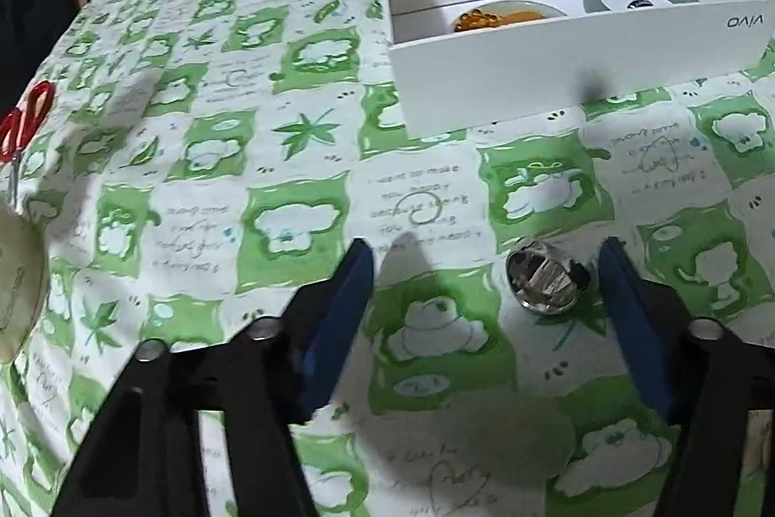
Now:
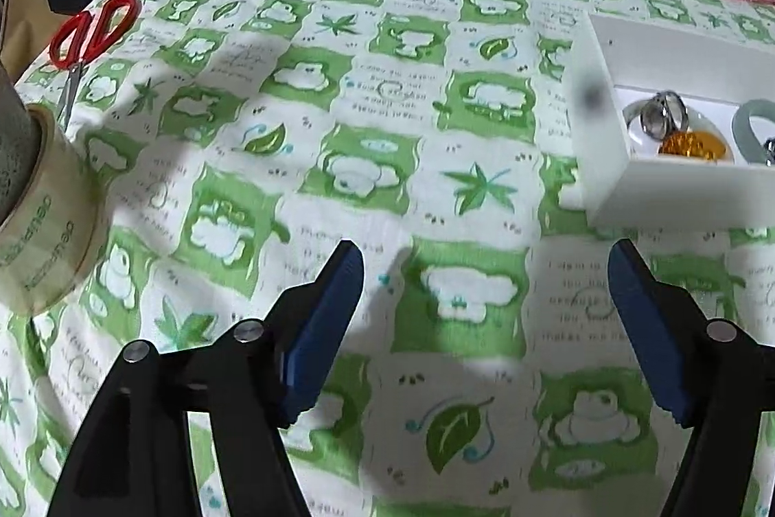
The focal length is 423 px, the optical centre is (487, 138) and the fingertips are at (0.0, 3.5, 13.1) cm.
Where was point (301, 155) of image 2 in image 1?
[169, 153]
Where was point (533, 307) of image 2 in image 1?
[355, 225]
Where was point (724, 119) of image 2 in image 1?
[573, 1]
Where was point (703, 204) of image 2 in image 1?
[528, 78]
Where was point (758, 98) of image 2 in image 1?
out of view
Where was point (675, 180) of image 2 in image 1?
[470, 57]
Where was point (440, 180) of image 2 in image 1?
[272, 136]
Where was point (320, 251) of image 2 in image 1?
[182, 224]
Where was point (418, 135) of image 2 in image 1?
[256, 106]
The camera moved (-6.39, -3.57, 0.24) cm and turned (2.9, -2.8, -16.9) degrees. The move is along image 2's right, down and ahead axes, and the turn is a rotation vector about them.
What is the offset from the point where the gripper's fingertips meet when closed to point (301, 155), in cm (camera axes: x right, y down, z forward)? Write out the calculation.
Same point in image 1: (169, 153)
Lens distortion: too large to triangulate
Depth by eye: about 16.8 cm
Right of the camera: about -7.9 cm
Down from the camera: about 0.7 cm
From the fingertips = (right, down, depth) - fingertips = (-7.9, 0.7, 16.8) - (0.0, 3.5, 13.1) = (-7.9, -2.8, 3.7) cm
Would closing now pinch that exact spot? no
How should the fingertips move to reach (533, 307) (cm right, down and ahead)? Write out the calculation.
Same point in image 1: (355, 225)
Lens distortion: small
Corrected for the turn = (355, 225) rotated by (-2.9, 2.8, 16.9) degrees = (354, 207)
Disparity in x = 354 - 533 = -179 px
Pixels from centre = 354 - 487 = -133 px
Depth = (focal length * move right - pixels from centre * move ahead) / disparity = (423 * (-6.39) - (-133) * 0.24) / (-179) = (-2702.97 - (-31.92)) / (-179) = -2671.05 / (-179) = 14.9 cm
Right of the camera: about 1.7 cm
Down from the camera: about 6.3 cm
From the fingertips = (right, down, depth) - fingertips = (1.7, 6.3, 14.9) - (0.0, 3.5, 13.1) = (1.7, 2.8, 1.8) cm
Would closing now pinch that exact spot? no
